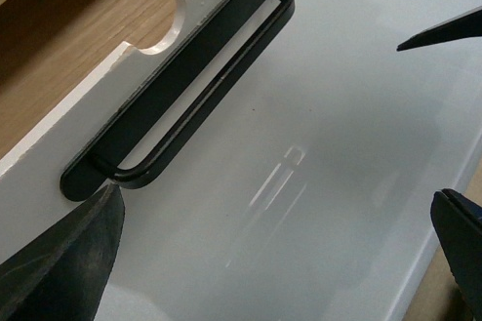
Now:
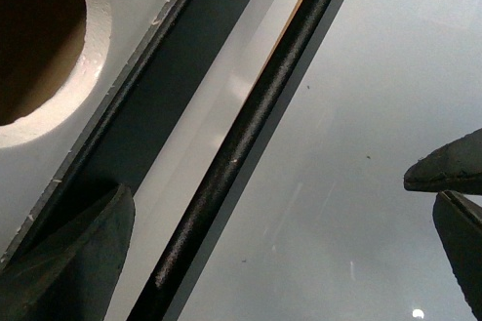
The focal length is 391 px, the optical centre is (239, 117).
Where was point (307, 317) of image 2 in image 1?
[201, 193]
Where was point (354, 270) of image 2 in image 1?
[234, 172]
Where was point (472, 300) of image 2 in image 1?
on the gripper
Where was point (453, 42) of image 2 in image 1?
[323, 58]
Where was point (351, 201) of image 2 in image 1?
[242, 136]
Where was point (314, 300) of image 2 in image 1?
[207, 185]
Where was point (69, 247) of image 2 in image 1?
on the gripper
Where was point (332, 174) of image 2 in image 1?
[235, 121]
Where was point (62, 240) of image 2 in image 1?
on the gripper
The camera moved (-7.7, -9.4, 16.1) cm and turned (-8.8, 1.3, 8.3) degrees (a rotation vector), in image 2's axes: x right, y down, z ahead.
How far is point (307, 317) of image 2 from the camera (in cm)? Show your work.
Same point in image 1: (201, 193)
Lens distortion: small
Corrected for the turn = (201, 193) rotated by (8.8, -1.3, -8.3) degrees = (200, 138)
Shift in y = 138 − 317 = -179 px
Pixels from centre = 138 − 117 = 21 px
Depth = (focal length × move down − pixels from centre × move ahead) ÷ shift = (391 × (-9.4) − 21 × 16.1) ÷ (-179) = (-3675.4 − 338.1) ÷ (-179) = -4013.5 ÷ (-179) = 22.4 cm
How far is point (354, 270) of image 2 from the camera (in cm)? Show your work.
Same point in image 1: (234, 172)
Lens distortion: small
Corrected for the turn = (234, 172) rotated by (8.8, -1.3, -8.3) degrees = (229, 113)
Shift in y = 113 − 270 = -157 px
Pixels from centre = 113 − 117 = -4 px
Depth = (focal length × move down − pixels from centre × move ahead) ÷ shift = (391 × (-9.4) − (-4) × 16.1) ÷ (-157) = (-3675.4 − (-64.4)) ÷ (-157) = -3611 ÷ (-157) = 23.0 cm
